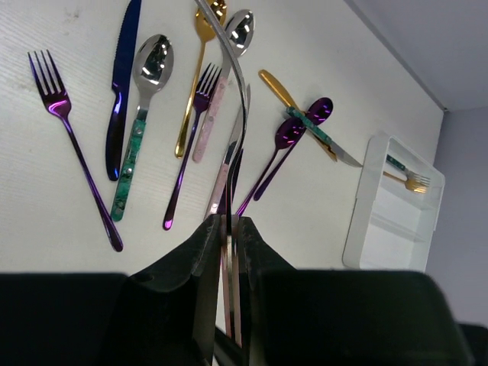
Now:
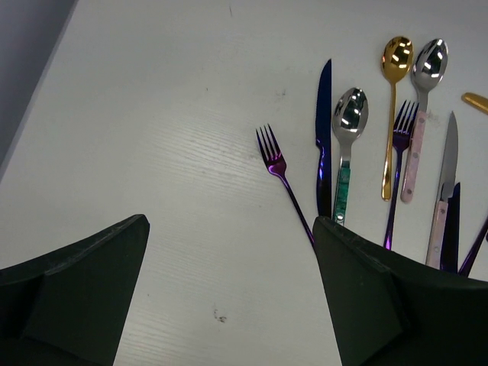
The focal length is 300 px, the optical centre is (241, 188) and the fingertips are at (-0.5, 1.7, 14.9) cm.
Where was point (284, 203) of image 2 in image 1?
[63, 150]
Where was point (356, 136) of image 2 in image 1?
[157, 89]
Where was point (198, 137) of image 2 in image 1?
out of view
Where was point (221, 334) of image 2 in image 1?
out of view
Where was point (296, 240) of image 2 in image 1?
[76, 192]
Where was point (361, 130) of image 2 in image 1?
[163, 83]
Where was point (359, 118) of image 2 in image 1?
[161, 70]
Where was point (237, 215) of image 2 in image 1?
out of view
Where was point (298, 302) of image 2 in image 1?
[72, 258]
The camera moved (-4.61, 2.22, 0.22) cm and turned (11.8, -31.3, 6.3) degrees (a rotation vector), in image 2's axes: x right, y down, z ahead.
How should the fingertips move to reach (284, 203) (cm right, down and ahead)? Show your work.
Same point in image 1: (63, 150)
Lens distortion: small
Corrected for the turn = (63, 150) rotated by (-11.8, 31.3, -6.3) degrees = (245, 223)
Shift in x = 245 − 284 = -39 px
Pixels from centre = 245 − 241 = 4 px
Depth = (focal length × move right − pixels from centre × move ahead) ÷ shift = (300 × (-4.61) − 4 × 0.22) ÷ (-39) = (-1383 − 0.88) ÷ (-39) = -1383.88 ÷ (-39) = 35.5 cm
Right of the camera = (x − centre x) × depth ÷ focal length = (284 − 241) × 35.5 ÷ 300 = 5.1 cm
Down from the camera = (y − centre y) × depth ÷ focal length = (203 − 188) × 35.5 ÷ 300 = 1.8 cm
Offset = (right, down, depth) − fingertips = (5.1, 1.8, 35.5) − (-0.5, 1.7, 14.9) = (5.6, 0.1, 20.6) cm
Between the fingers? no
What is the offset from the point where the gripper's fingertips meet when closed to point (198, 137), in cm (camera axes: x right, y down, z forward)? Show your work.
Same point in image 1: out of view, so can't triangulate
Depth by eye ≈ 35.6 cm
Right of the camera = (x − centre x) × depth ÷ focal length = (198 − 241) × 35.6 ÷ 300 = -5.1 cm
Down from the camera = (y − centre y) × depth ÷ focal length = (137 − 188) × 35.6 ÷ 300 = -6.1 cm
Offset = (right, down, depth) − fingertips = (-5.1, -6.1, 35.6) − (-0.5, 1.7, 14.9) = (-4.6, -7.8, 20.7) cm
Between the fingers? no
